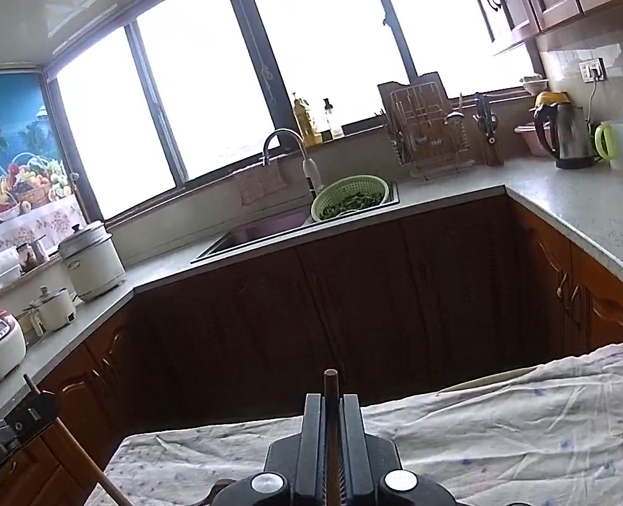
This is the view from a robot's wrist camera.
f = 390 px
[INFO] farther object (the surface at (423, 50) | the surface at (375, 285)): The surface at (423, 50).
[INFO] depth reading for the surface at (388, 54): 5.7 ft.
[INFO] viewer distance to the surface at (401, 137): 4.9 ft.
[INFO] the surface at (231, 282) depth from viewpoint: 4.6 ft.
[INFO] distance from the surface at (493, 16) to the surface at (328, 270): 4.2 ft.
